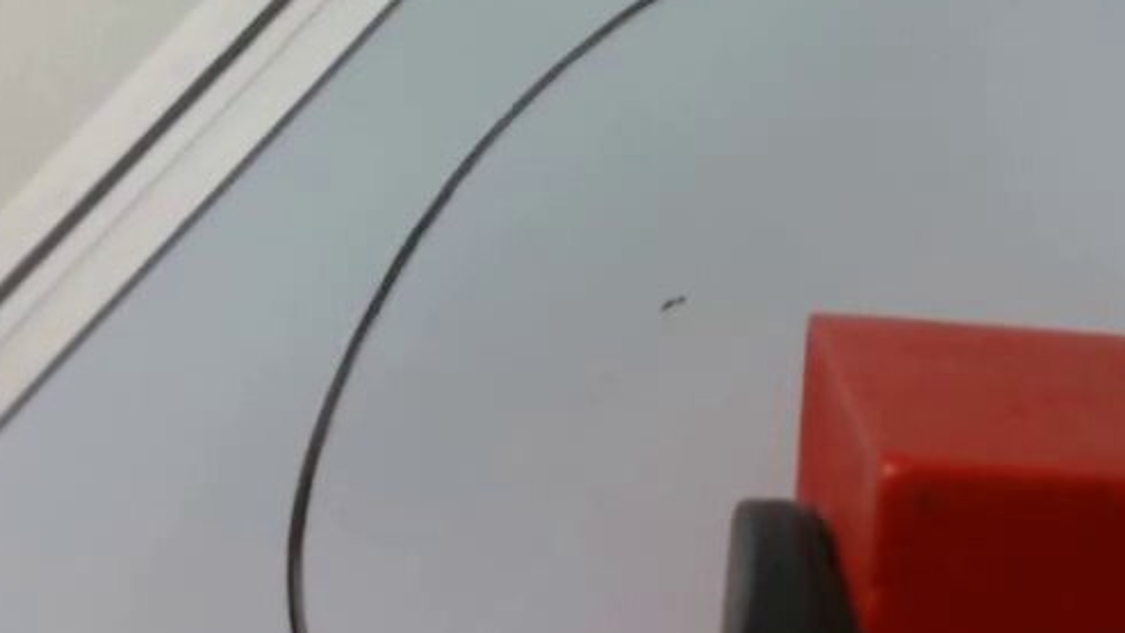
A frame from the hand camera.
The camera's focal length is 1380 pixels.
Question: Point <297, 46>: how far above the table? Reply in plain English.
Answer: Its height is 0.000 meters.

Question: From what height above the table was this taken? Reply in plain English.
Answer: The camera is at 0.166 meters.

